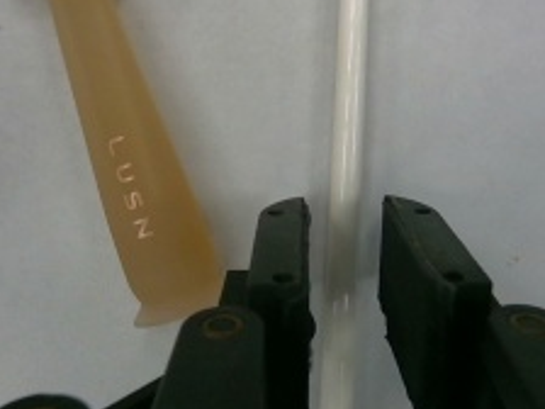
> Is the distance from the camera to the point at (x=390, y=213) smaller than the distance from the camera to the point at (x=312, y=135)? Answer yes or no.
Yes.
> Estimate how far from the lens the thin white stick at (x=346, y=132) is. Round it.
0.11m.
> Range to the translucent amber utensil handle at (x=115, y=169)? Round it.
0.10m.
> Depth reading at the point at (x=451, y=6)? Round it.
0.11m.
> Less than 0.2m between the lens and the point at (x=96, y=122)? Answer yes or no.
Yes.
> The thin white stick at (x=346, y=132) from the translucent amber utensil handle at (x=115, y=169), distance? Round it.
0.05m.
